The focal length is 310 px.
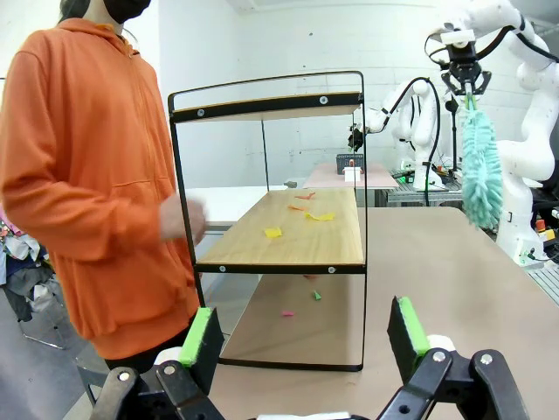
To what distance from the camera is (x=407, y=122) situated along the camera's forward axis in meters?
2.457

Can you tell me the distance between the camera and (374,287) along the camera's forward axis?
1.929 feet

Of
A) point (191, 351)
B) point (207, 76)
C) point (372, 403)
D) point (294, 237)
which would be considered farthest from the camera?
point (207, 76)

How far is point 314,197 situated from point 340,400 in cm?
39.3

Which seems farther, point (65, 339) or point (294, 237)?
point (65, 339)

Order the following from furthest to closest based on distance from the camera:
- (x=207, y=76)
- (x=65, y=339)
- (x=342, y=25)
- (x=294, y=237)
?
(x=342, y=25) → (x=207, y=76) → (x=65, y=339) → (x=294, y=237)

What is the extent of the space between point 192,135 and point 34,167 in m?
1.985

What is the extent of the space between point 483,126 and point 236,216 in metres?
0.824

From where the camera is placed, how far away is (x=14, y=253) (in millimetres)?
1154

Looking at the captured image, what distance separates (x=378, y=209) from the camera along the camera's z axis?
3.573ft

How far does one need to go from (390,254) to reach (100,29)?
0.786m

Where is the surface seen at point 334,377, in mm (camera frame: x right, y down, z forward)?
(64, 197, 377)

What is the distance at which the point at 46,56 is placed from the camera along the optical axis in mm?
320

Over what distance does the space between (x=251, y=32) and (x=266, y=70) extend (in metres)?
0.495

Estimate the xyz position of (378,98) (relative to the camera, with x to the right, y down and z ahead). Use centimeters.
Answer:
(102.5, -141.4, 320.3)

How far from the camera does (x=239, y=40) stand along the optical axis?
309.5 cm

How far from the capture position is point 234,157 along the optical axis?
307.9cm

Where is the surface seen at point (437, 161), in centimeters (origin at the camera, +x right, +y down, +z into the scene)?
(130.1, -55.7, 246.9)

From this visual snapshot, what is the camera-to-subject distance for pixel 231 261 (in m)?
0.367

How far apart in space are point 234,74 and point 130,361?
10.102 feet

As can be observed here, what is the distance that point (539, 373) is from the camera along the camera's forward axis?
0.296 m

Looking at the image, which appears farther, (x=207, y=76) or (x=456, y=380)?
(x=207, y=76)
